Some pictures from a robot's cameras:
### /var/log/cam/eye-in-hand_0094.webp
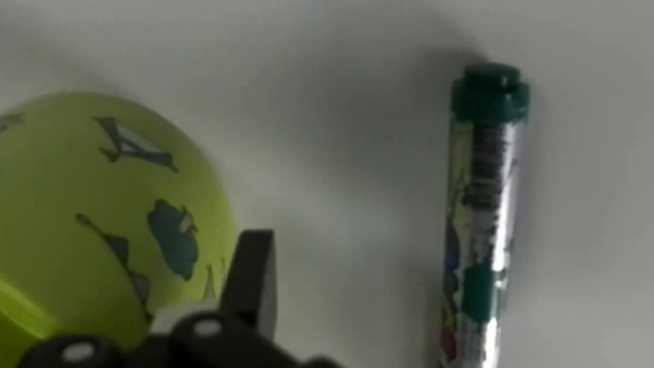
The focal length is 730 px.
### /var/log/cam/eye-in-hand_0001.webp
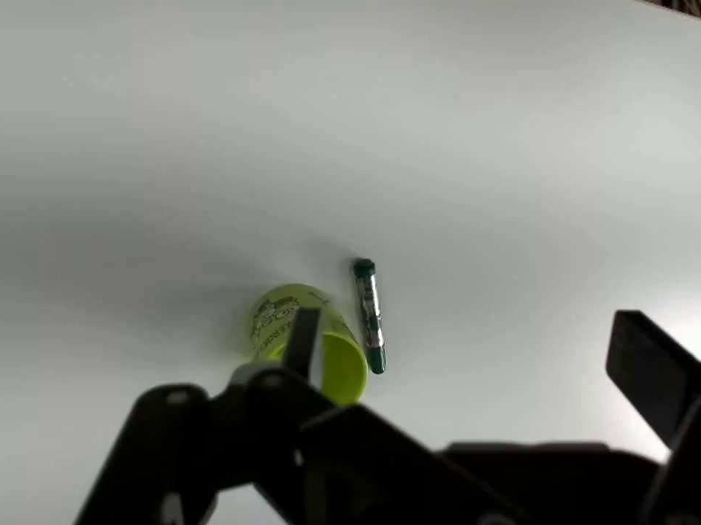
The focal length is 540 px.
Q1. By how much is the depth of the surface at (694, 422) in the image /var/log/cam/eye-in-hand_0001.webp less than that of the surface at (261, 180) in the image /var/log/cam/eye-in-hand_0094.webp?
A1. 115 mm

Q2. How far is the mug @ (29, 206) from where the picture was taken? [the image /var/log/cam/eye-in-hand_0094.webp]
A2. About 141 mm

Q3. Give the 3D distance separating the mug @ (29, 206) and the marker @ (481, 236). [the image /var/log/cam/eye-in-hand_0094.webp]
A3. About 111 mm

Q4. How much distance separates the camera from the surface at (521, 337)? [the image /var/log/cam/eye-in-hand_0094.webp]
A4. About 218 mm

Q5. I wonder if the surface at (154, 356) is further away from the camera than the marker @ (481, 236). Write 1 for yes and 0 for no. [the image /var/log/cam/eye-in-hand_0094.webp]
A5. 0

